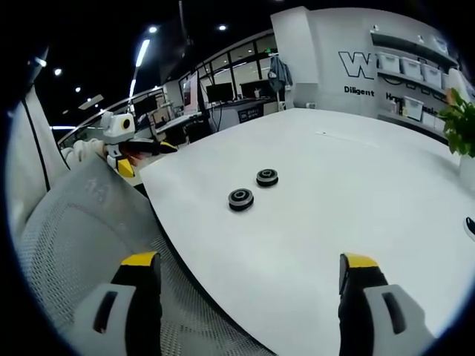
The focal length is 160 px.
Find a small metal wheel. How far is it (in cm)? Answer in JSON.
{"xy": [241, 198], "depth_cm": 25.6}
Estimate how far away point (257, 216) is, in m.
0.240
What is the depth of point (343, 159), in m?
0.344
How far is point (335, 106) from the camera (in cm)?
106.7
